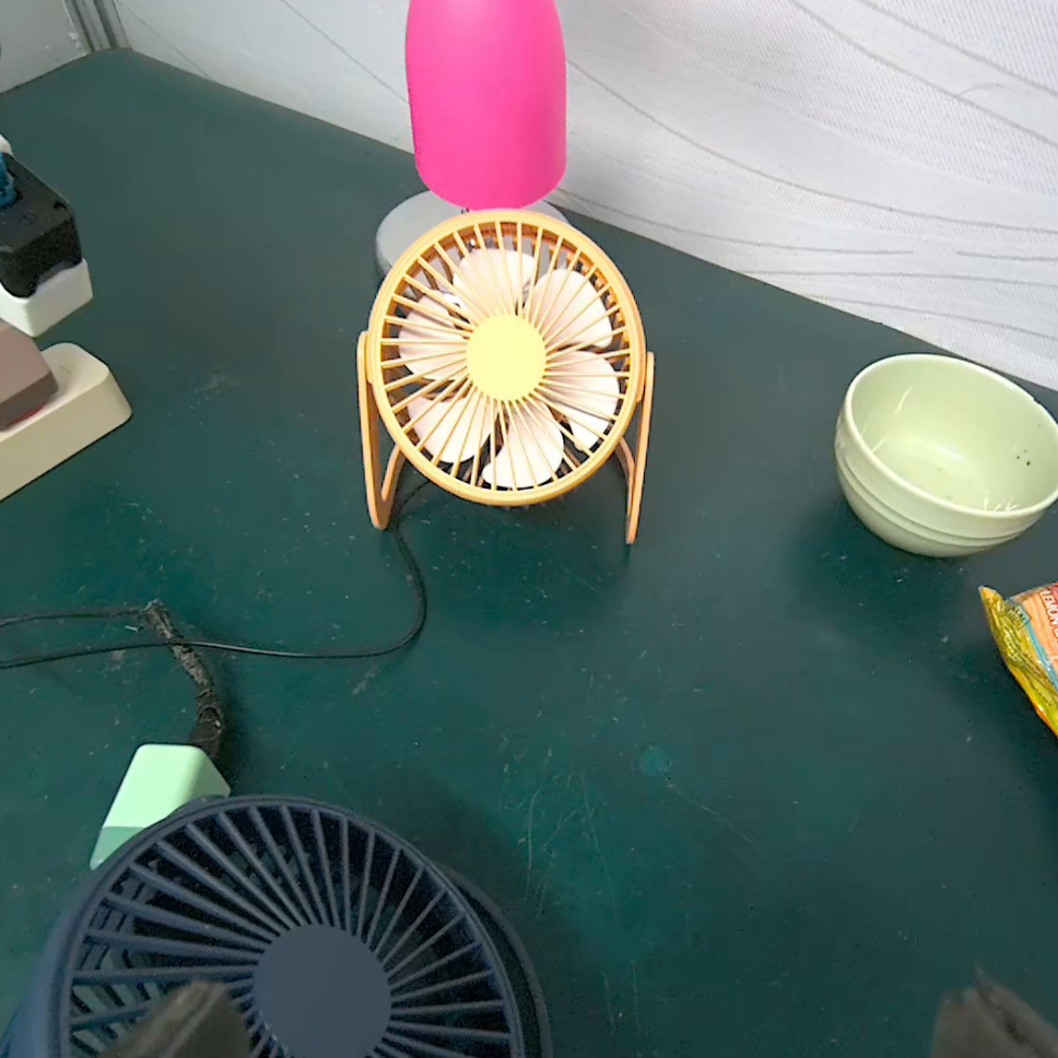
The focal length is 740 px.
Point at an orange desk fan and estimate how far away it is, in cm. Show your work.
Pixel: (505, 366)
Opposite edges: (357, 363), (653, 381)
Size in the image = √((653 - 357)² + (381 - 363)²) = 297 px
Actual size ≈ 14.1 cm
Depth = focal length · actual size / size in the image = 740 · 14.1 / 297 = 35.1 cm
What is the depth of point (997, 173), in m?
0.48
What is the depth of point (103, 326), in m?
0.49
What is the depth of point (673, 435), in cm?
47.6
